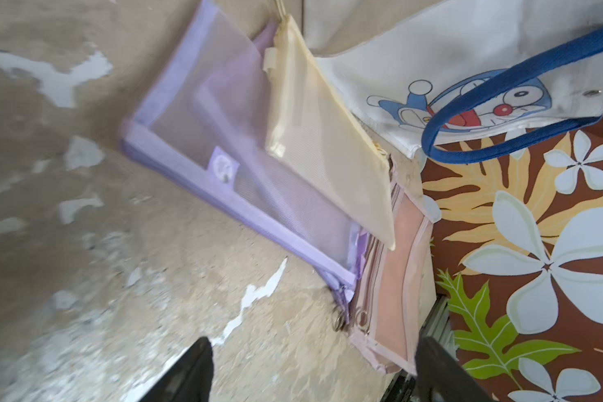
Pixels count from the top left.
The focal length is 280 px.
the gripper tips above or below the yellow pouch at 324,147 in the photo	below
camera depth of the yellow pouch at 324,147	232 mm
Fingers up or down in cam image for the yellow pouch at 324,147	up
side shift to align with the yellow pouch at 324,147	7 mm to the right
